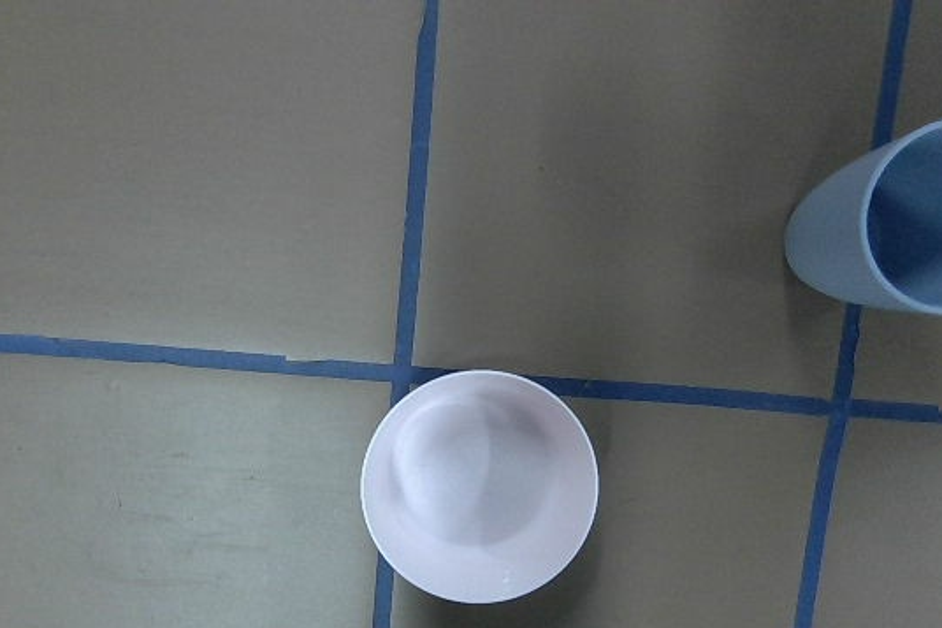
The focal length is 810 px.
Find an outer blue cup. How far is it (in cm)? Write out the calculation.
Position in the image: (855, 259)
Edges: (876, 150), (876, 306)
Apparent size = 306 − 150 = 156 px
Actual size ≈ 6.6 cm
Depth = focal length × actual size ÷ apparent size = 810 × 6.6 ÷ 156 = 34.3 cm
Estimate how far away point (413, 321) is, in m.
0.440
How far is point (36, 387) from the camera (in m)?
0.447
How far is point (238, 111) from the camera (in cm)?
42.5
